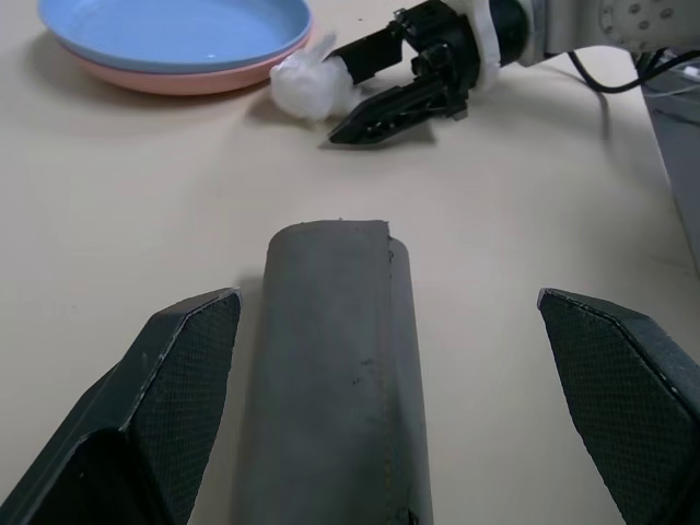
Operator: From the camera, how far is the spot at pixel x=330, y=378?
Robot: ~14 centimetres
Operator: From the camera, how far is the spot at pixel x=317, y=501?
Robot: ~12 centimetres
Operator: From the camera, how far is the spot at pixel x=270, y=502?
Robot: ~12 centimetres
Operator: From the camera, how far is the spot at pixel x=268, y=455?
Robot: ~13 centimetres
